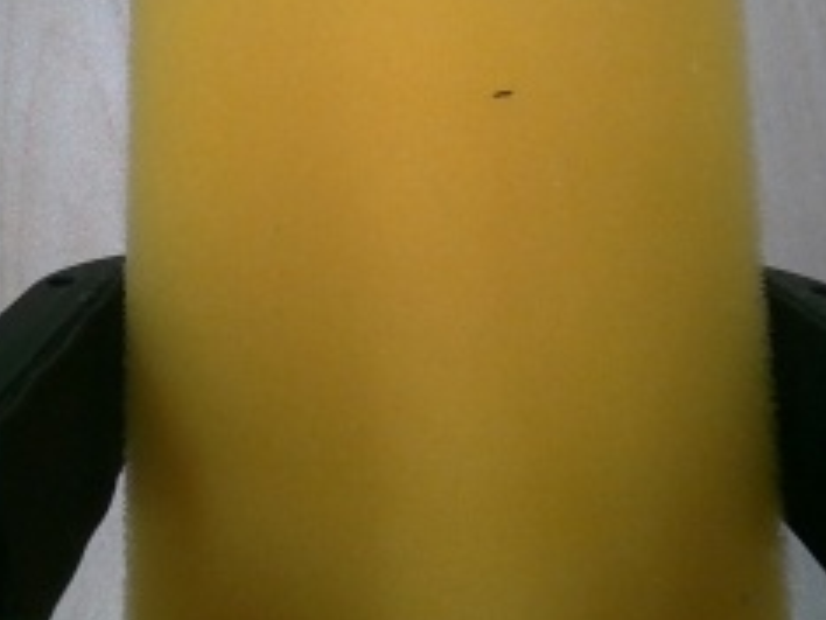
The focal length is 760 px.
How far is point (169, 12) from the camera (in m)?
0.078
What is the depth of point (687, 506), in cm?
7.5
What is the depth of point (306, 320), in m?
0.075
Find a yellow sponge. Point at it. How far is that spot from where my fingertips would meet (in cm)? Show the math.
Where the fingertips would meet: pixel (412, 285), depth: about 11.2 cm
Yellow sponge: pixel (449, 446), depth: about 7.4 cm
Ahead = object depth - fingertip depth = 7.4 - 11.2 = -3.8 cm
Right of the fingertips: about 0.1 cm
Down from the fingertips: about 1.4 cm
Distance = sqrt(ahead^2 + right^2 + down^2) = sqrt((-3.8)^2 + 0.1^2 + 1.4^2) = 4.1 cm
